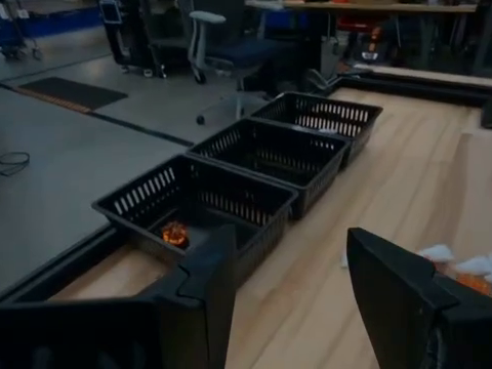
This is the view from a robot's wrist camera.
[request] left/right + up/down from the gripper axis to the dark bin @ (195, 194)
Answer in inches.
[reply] 4.1 inches left and 3.1 inches down
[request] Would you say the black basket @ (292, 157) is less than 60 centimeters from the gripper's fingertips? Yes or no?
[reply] yes
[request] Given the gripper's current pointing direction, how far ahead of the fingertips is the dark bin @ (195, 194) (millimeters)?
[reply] 250 millimeters
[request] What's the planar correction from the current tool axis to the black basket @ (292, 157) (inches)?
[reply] 0.3 inches right and 2.1 inches down
